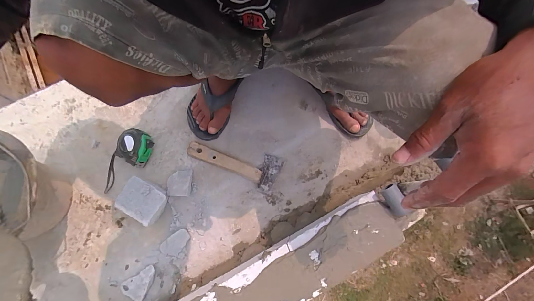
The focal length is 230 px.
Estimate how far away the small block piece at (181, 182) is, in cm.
54.9
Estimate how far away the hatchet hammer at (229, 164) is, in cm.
56.7
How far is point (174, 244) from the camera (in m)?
0.513
